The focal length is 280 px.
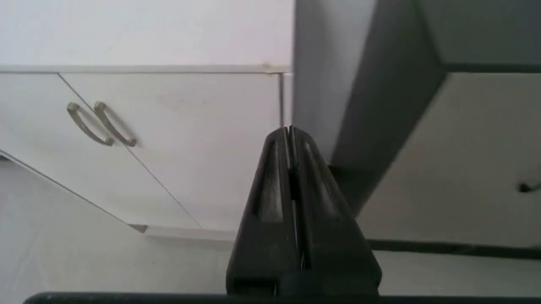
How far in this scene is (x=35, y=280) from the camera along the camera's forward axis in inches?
44.51

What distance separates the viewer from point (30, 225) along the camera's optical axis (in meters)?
1.280

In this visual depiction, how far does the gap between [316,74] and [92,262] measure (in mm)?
1178

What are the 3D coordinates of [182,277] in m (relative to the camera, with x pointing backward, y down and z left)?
(-1.075, 0.497, 0.337)

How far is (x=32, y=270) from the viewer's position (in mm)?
1156

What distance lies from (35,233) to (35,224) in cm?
5.0

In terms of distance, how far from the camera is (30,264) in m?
1.171

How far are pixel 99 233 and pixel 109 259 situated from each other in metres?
0.143

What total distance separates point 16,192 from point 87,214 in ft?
1.473

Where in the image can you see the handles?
[107, 122]

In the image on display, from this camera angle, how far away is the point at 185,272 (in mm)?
1080

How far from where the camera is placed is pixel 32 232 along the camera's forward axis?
4.126 ft

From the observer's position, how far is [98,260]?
115.0 cm

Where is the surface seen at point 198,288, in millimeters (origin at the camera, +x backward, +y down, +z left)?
(-1037, 522, 264)

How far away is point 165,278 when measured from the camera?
1080mm
